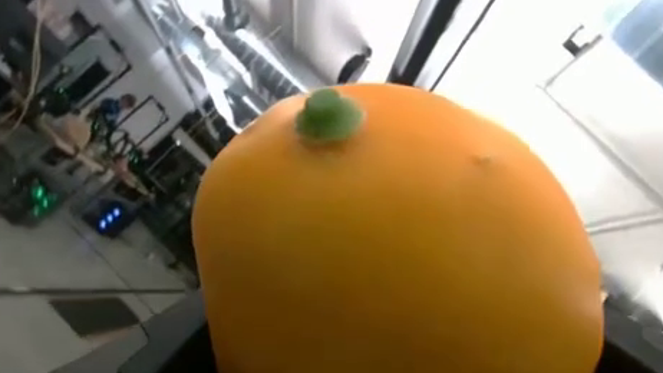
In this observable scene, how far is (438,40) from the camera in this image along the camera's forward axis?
1543 mm

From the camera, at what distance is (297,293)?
0.060 metres

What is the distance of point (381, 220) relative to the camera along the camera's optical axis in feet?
0.198

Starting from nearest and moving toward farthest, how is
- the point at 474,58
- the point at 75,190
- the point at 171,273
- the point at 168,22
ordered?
the point at 474,58, the point at 75,190, the point at 168,22, the point at 171,273

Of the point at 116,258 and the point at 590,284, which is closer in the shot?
the point at 590,284

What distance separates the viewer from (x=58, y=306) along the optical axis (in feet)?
11.184

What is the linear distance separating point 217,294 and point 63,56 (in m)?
4.621

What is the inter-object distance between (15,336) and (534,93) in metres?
3.323

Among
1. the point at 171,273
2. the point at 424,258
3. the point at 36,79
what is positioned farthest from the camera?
the point at 171,273

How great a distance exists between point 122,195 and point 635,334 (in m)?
5.661

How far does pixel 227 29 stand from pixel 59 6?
146.9 centimetres

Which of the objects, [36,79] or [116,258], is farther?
[116,258]

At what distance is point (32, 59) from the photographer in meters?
3.704

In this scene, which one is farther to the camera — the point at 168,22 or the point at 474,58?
the point at 168,22

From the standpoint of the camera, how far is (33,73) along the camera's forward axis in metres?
3.724

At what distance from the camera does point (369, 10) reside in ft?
10.237

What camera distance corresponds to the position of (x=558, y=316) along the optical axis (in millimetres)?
60

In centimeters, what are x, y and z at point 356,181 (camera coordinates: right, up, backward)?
(0.3, 0.1, -6.2)

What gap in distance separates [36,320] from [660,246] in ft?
12.999

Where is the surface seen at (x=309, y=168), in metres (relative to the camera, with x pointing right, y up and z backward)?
(-0.003, 0.002, -0.065)

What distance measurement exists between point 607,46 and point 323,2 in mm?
2038

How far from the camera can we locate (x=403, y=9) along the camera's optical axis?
2.836 m

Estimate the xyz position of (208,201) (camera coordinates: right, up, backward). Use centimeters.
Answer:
(-1.9, -0.2, -7.0)
